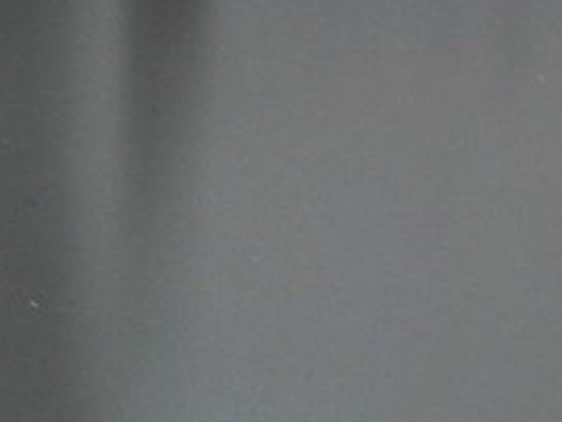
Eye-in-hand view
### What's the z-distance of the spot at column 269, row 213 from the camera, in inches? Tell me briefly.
The distance from the camera to the spot at column 269, row 213 is 13.4in.

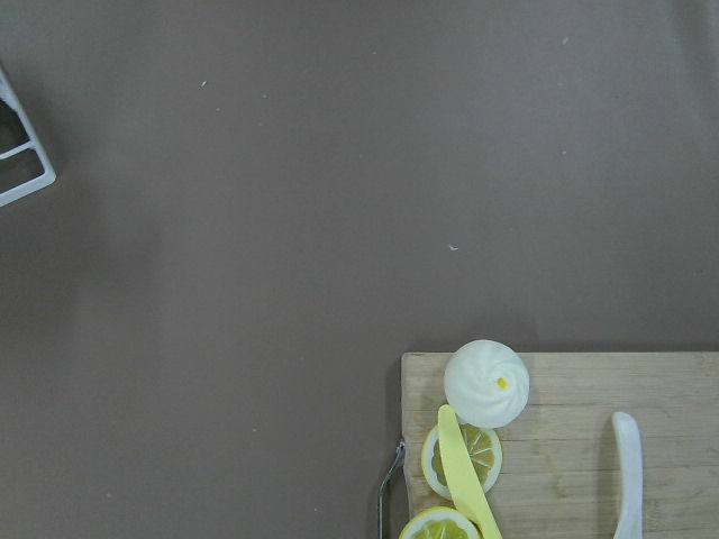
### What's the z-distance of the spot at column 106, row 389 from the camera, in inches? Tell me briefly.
The distance from the camera to the spot at column 106, row 389 is 14.0in.

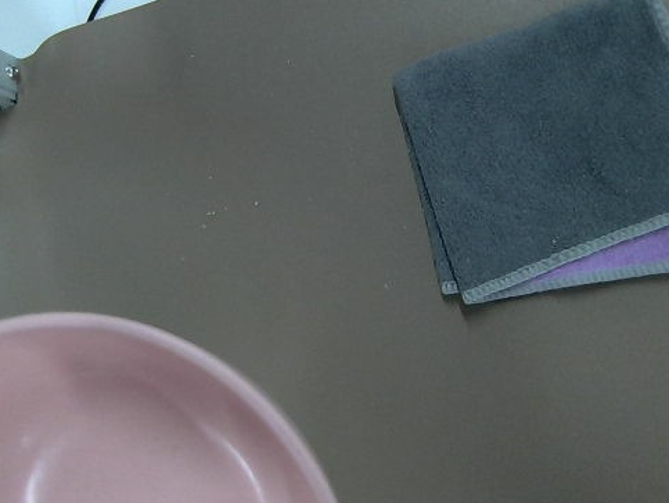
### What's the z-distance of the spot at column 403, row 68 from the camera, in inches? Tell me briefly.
The distance from the camera to the spot at column 403, row 68 is 12.8in.

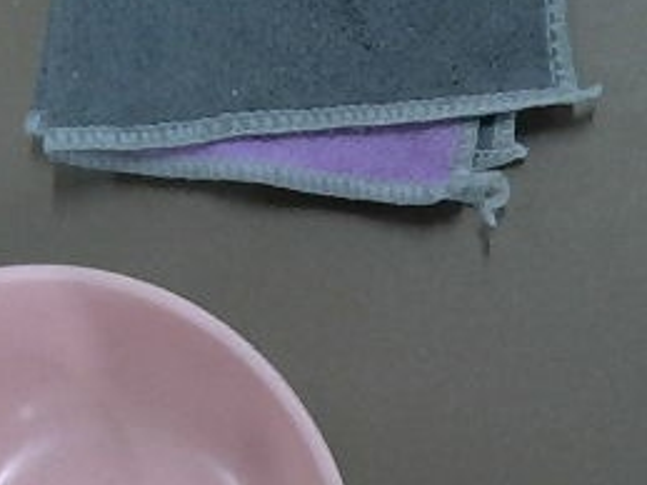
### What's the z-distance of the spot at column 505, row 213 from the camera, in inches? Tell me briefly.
The distance from the camera to the spot at column 505, row 213 is 10.9in.

